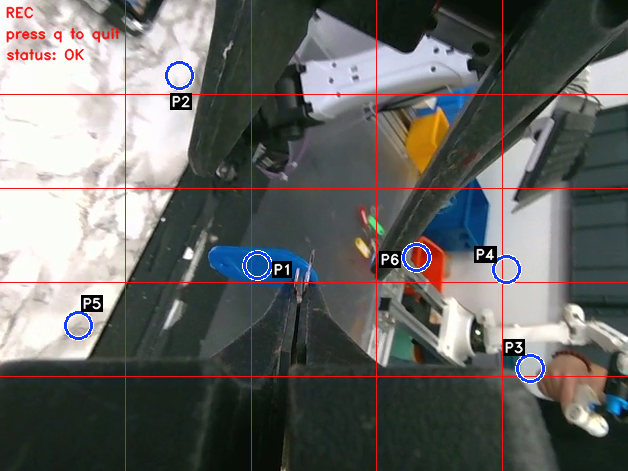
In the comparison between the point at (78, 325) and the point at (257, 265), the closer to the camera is the point at (257, 265).
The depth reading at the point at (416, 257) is two hundred eleven centimetres.
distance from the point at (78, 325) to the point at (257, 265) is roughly thirty-six centimetres
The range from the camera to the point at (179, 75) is fifty-three centimetres.
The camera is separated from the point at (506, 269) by two hundred thirty centimetres.
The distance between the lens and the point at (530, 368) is two hundred two centimetres.
